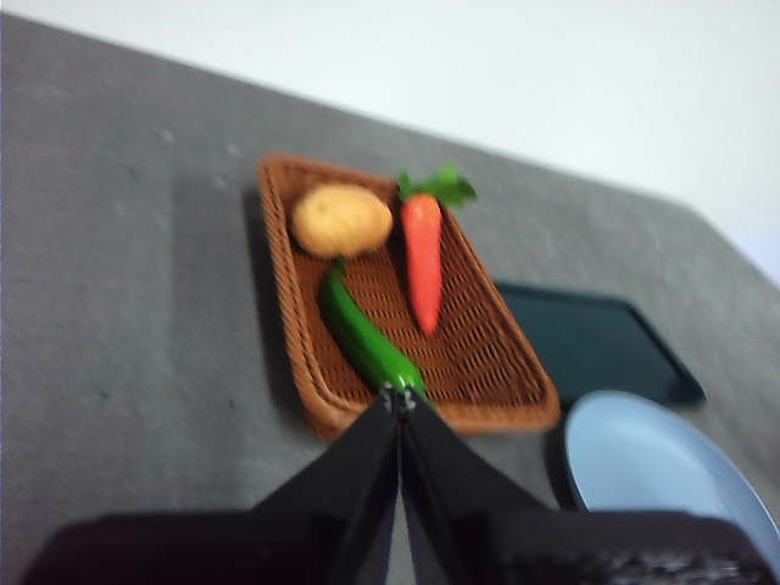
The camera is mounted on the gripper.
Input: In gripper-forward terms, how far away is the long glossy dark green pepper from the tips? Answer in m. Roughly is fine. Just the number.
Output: 0.24
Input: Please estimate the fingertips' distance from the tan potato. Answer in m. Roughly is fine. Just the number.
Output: 0.34
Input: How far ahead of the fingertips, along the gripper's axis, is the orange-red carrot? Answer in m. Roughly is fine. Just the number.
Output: 0.35
